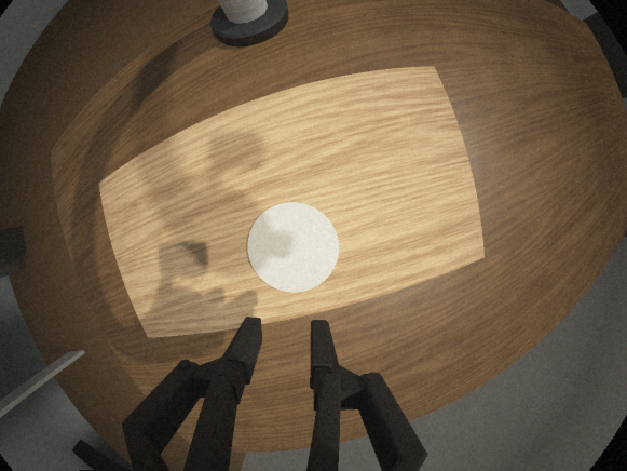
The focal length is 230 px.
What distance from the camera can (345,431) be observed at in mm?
260

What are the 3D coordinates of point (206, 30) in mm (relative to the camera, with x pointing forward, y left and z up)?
(182, 126, 252)

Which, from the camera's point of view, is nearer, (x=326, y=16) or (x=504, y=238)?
(x=326, y=16)

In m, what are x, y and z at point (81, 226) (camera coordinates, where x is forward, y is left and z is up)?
(0.220, 0.345, 0.014)

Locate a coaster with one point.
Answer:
[292,246]

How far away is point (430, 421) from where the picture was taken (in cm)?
36.4

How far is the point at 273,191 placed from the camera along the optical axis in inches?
8.33

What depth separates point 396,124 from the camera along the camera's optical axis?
7.88 inches

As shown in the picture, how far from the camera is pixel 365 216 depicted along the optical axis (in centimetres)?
21.4

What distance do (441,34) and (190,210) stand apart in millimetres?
369

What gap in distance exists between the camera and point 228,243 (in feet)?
0.72

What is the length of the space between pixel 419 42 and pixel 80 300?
2.26 meters

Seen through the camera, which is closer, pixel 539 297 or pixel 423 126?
pixel 423 126

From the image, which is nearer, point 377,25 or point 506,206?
point 377,25

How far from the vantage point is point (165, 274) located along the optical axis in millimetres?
226

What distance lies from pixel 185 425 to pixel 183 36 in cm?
60.9

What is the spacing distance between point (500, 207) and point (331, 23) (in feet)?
0.94

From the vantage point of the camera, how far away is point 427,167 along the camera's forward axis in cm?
20.6
